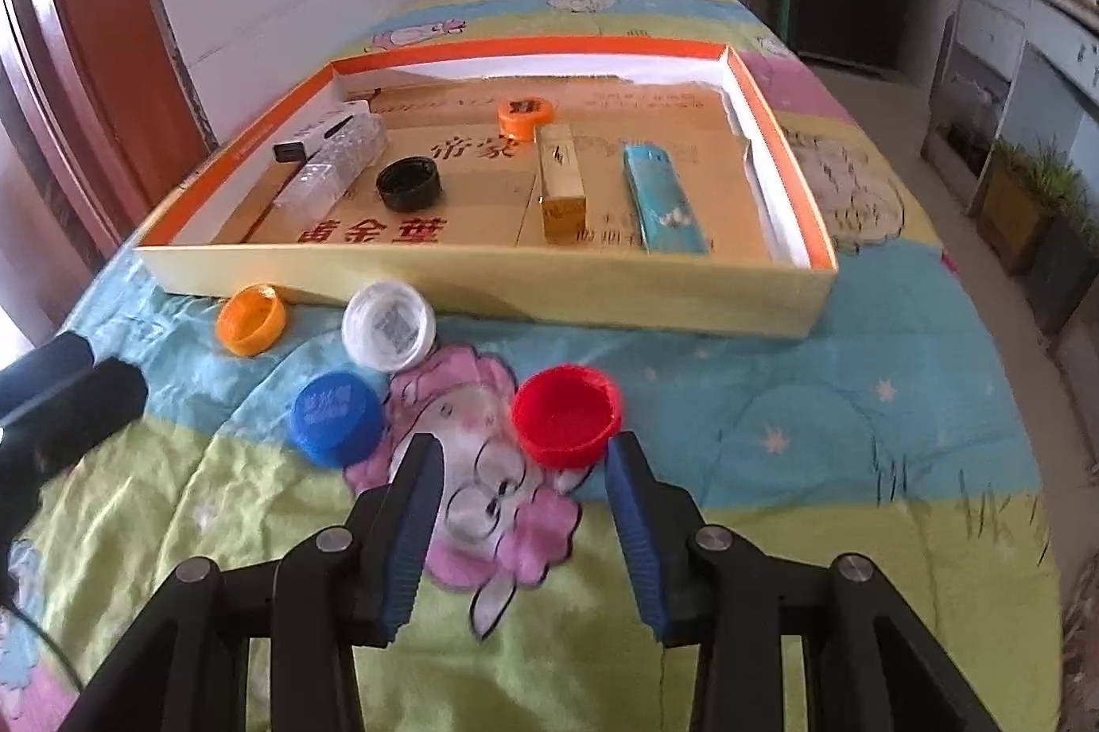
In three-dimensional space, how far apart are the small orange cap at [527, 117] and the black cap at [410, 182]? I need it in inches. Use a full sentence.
From the small orange cap at [527, 117] to the black cap at [410, 182] it is 3 inches.
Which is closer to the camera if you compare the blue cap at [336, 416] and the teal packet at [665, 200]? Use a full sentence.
Of the blue cap at [336, 416] and the teal packet at [665, 200], the camera is closer to the blue cap.
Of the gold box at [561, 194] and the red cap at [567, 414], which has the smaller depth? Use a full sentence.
Comparing the gold box at [561, 194] and the red cap at [567, 414], the smaller distance from the camera belongs to the red cap.
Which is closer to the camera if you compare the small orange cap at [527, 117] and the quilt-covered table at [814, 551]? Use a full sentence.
Between the small orange cap at [527, 117] and the quilt-covered table at [814, 551], the lens is nearest to the quilt-covered table.
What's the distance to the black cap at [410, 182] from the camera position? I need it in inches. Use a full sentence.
In this image, the depth of the black cap at [410, 182] is roughly 9 inches.
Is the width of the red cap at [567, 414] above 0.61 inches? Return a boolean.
True
